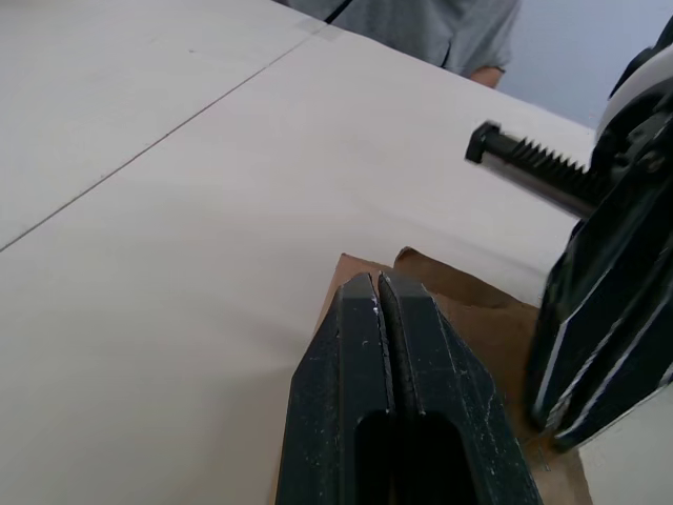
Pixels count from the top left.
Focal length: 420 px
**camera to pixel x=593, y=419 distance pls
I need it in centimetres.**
Around 8.0 cm.

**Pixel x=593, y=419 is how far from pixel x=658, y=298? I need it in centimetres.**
The distance is about 2.6 cm.

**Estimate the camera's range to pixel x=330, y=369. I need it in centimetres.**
Roughly 6.5 cm.

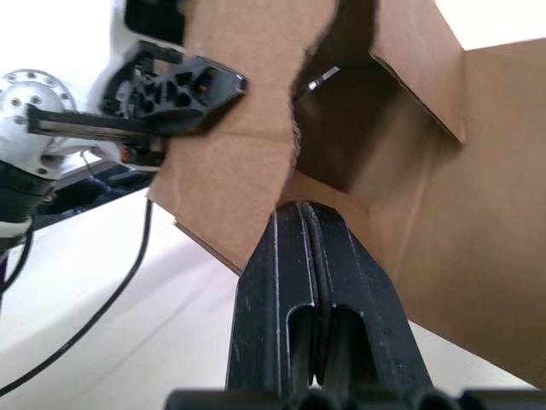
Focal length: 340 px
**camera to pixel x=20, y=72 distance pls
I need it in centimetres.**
Around 21.8 cm.

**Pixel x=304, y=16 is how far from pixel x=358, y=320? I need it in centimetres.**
The distance is about 7.9 cm.

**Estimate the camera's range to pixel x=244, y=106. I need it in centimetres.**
Roughly 11.1 cm.

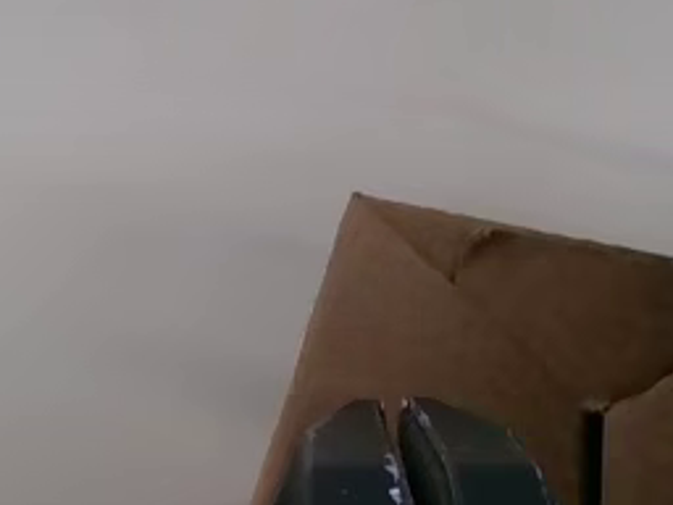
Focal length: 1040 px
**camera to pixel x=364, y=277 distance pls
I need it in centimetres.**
Around 12.3 cm.

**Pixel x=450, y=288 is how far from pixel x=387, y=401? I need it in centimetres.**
The distance is about 1.6 cm.

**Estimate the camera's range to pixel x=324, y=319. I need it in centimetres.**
Roughly 11.9 cm.

